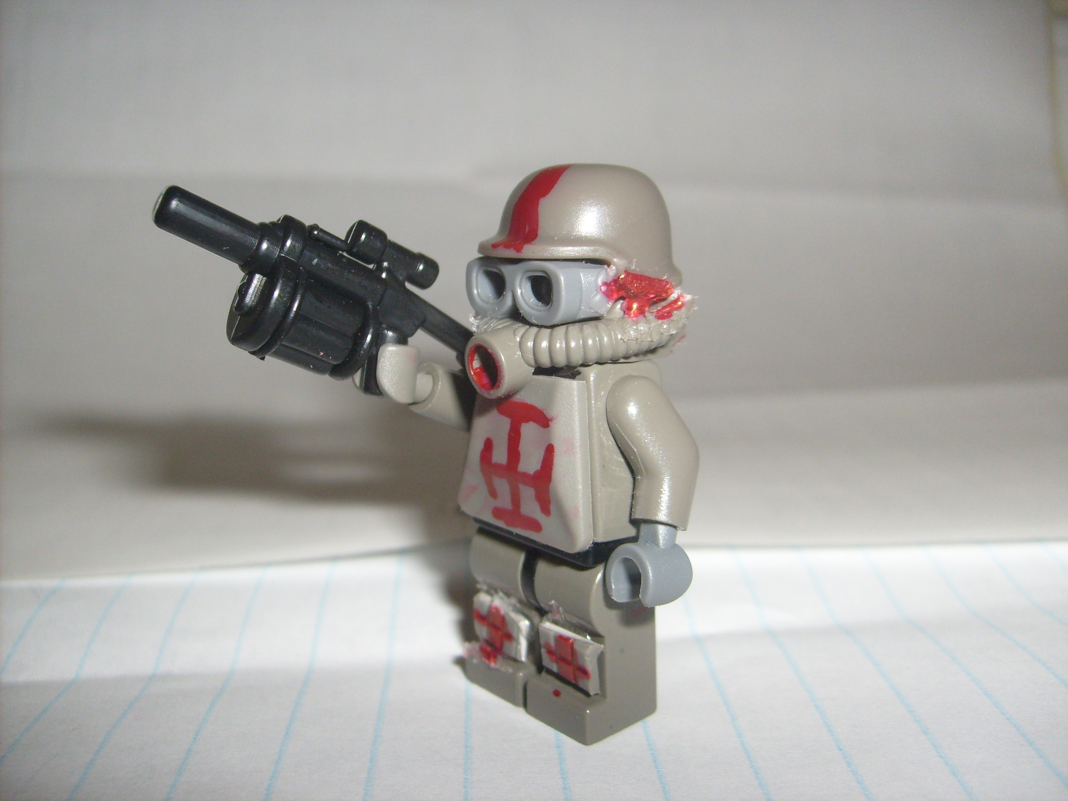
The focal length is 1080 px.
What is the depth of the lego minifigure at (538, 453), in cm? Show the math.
Edge pixels: (571, 165), (585, 745)
Physical span: about 4.6 cm
Apparent span = sqrt((585 - 571)^2 + (745 - 165)^2) = 580 px
Depth = focal length * physical span / apparent span = 1080 * 4.6 / 580 = 8.6 cm
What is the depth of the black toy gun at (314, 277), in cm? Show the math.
Edge pixels: (160, 227), (463, 326)
Physical span: about 2.5 cm
Apparent span = sqrt((463 - 160)^2 + (326 - 227)^2) = 319 px
Depth = focal length * physical span / apparent span = 1080 * 2.5 / 319 = 8.5 cm
